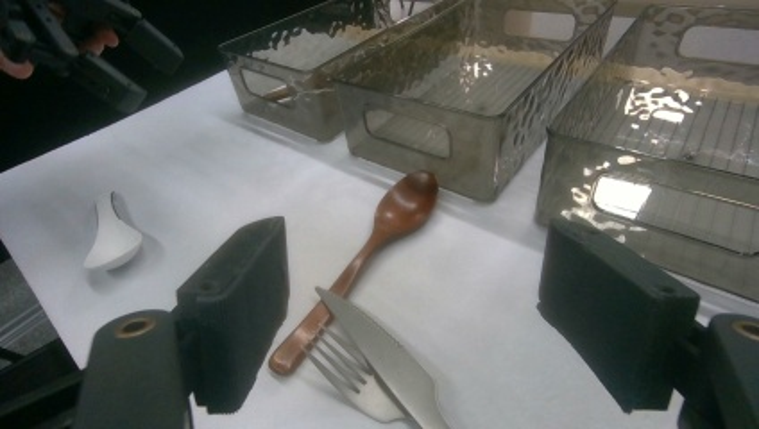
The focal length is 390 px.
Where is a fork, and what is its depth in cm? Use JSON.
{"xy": [333, 353], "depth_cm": 22.5}
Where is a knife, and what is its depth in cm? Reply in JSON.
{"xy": [409, 383], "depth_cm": 20.1}
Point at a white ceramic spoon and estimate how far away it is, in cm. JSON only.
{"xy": [115, 249], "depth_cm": 30.3}
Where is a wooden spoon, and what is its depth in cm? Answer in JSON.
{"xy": [407, 204], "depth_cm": 28.9}
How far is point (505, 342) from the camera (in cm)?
22.0
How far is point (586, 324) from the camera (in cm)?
8.0
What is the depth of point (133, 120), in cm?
49.2
